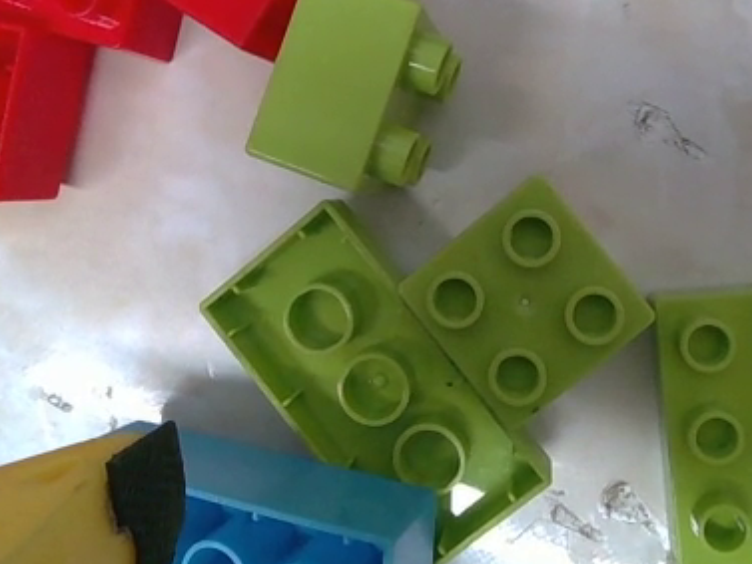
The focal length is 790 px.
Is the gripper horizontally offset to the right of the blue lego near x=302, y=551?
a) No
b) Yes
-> b)
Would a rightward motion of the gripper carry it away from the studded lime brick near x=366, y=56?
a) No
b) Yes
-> b)
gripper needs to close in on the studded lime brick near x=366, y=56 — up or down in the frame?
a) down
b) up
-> b)
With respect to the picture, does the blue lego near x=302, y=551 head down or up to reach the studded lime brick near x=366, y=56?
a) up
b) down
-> a)
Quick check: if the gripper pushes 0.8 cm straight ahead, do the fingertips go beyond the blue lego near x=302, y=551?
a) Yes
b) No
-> b)
